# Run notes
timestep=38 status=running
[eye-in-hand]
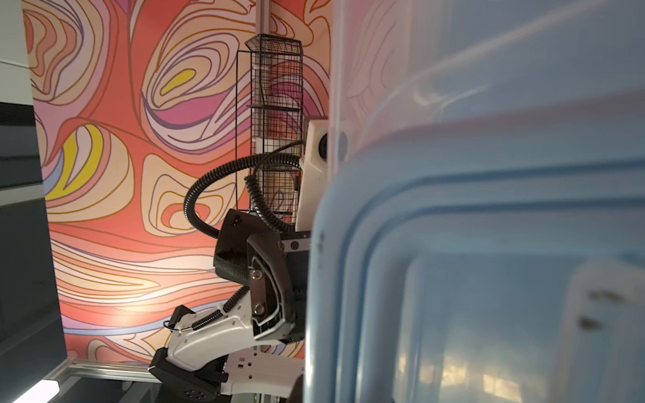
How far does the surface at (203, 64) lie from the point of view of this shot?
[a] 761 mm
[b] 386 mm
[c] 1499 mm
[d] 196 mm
[a]
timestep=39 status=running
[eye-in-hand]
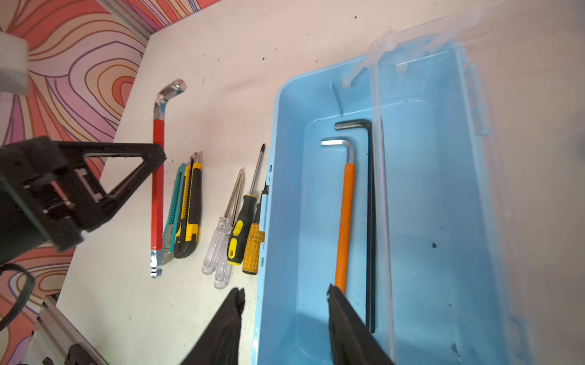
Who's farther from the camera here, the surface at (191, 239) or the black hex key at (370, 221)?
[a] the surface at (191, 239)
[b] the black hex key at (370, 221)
[a]
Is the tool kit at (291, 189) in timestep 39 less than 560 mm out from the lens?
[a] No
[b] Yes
[b]
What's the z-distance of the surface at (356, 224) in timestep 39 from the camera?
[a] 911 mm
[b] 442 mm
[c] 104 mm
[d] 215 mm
[d]
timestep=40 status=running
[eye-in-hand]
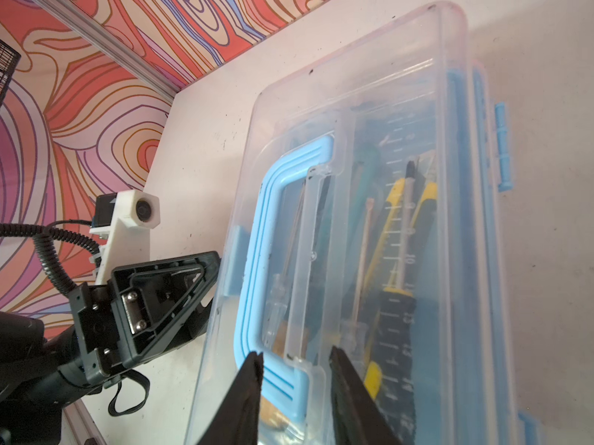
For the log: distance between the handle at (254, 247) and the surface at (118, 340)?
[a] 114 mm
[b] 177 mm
[a]
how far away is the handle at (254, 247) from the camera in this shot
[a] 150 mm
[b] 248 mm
[a]
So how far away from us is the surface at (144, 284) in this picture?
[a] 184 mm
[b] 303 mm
[a]
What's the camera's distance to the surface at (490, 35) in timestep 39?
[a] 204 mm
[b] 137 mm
[a]
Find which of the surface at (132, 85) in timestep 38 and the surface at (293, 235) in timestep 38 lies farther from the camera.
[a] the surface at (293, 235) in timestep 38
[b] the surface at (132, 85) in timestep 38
[b]
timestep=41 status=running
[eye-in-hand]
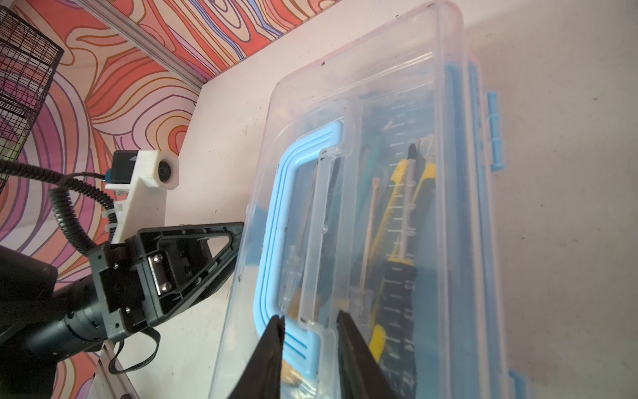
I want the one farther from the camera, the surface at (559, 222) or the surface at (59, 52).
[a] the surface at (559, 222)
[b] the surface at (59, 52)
[b]
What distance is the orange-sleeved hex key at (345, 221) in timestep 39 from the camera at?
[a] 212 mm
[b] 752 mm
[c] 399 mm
[a]
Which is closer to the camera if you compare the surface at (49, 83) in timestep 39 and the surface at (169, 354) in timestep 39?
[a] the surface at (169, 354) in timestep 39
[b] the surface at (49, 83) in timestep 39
[a]
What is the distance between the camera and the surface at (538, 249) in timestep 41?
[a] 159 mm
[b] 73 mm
[a]
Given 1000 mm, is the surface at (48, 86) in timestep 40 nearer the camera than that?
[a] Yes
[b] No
[a]
